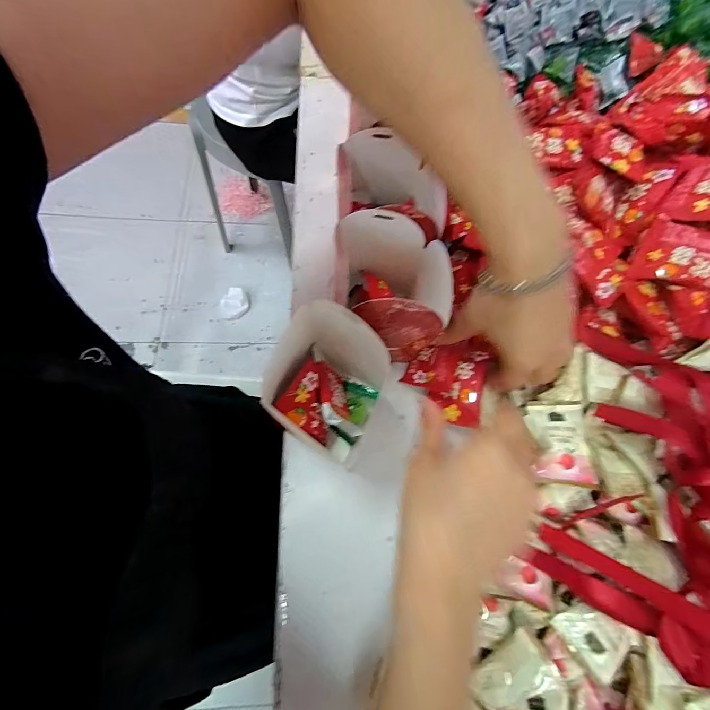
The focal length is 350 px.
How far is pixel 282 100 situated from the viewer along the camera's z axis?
657 mm

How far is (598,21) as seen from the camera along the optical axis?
0.445 m

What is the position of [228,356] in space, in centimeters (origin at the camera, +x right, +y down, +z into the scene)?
(-39.7, 0.6, 109.9)

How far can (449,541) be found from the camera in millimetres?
184

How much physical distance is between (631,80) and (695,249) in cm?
25.8

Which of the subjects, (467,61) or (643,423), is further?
(643,423)

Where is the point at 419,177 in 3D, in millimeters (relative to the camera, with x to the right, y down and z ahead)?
(58, -160, 316)

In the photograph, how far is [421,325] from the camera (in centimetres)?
25.8

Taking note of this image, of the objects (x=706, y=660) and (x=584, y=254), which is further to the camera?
(x=584, y=254)

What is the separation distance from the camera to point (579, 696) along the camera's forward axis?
0.865ft

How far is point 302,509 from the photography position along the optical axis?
303 millimetres

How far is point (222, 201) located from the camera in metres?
1.243

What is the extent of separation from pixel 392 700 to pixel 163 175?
1467 millimetres

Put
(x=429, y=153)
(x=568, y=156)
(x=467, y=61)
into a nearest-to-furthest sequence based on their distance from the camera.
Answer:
1. (x=467, y=61)
2. (x=429, y=153)
3. (x=568, y=156)

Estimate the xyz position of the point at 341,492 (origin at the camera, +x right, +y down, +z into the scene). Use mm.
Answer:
(-12, 121, 310)

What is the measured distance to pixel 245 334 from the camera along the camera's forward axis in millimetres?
1111

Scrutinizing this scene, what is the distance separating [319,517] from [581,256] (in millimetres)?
334

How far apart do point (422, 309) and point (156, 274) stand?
119.8cm

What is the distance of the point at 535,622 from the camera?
0.907 feet

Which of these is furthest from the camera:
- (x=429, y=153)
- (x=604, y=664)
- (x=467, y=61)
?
(x=604, y=664)

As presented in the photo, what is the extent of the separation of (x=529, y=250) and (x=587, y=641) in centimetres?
27.8

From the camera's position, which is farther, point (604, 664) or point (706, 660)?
point (604, 664)

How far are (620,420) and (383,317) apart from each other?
0.631ft
